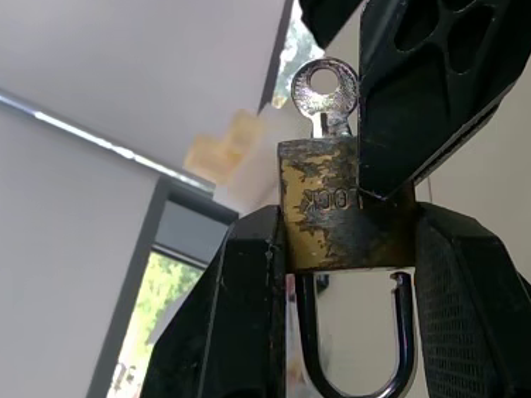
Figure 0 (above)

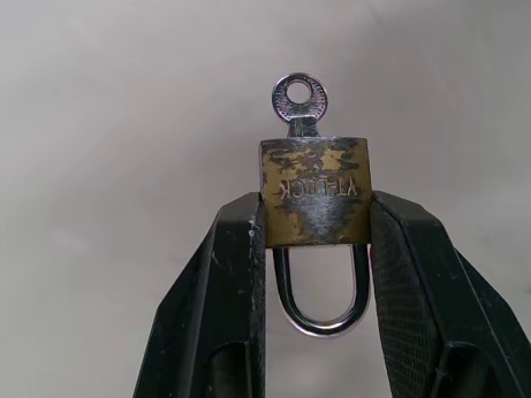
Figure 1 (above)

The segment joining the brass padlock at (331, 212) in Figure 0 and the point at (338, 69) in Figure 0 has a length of 2.6 centimeters.
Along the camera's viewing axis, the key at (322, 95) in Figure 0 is 10.0 centimeters out.
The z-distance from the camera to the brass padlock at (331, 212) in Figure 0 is 9.6 centimeters.
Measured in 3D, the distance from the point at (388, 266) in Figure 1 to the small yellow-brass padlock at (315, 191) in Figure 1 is 2.2 centimeters.
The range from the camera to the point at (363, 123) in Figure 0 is 9.6 centimeters.
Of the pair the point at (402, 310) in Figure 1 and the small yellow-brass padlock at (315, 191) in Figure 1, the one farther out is the small yellow-brass padlock at (315, 191) in Figure 1.
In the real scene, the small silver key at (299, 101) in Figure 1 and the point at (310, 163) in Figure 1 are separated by 1.8 centimeters, point to point.
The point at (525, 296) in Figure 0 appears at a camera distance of 6.7 centimeters.
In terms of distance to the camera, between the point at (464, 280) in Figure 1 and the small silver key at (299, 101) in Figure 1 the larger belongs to the small silver key at (299, 101) in Figure 1.
